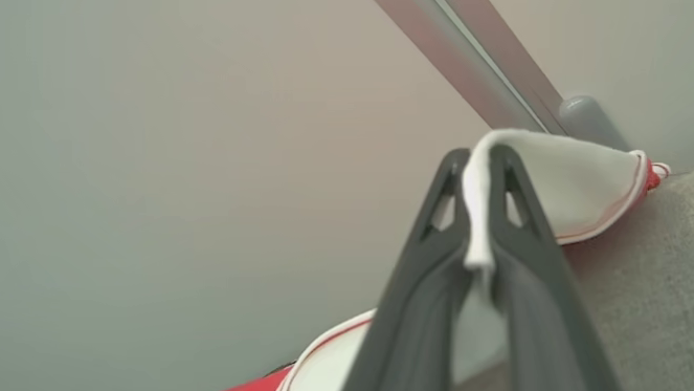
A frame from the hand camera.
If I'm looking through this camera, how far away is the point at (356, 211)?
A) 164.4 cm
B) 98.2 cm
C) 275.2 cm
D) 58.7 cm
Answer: D
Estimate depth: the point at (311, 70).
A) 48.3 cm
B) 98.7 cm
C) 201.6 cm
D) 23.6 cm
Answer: A
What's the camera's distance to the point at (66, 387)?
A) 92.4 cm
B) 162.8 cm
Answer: A
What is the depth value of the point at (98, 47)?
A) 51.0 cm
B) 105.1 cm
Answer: A
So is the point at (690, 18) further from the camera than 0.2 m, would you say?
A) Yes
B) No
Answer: A
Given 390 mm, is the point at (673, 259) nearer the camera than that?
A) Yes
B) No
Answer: A
